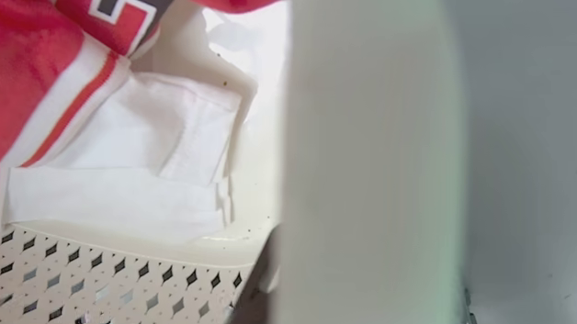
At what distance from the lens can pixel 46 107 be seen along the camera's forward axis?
21.2 centimetres

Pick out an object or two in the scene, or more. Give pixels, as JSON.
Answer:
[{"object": "broad pale band", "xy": [364, 250]}]

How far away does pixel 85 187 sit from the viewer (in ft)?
0.819

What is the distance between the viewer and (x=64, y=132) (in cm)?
22.3

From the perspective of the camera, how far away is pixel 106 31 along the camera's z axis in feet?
0.662

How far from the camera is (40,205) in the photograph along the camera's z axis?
0.256 m
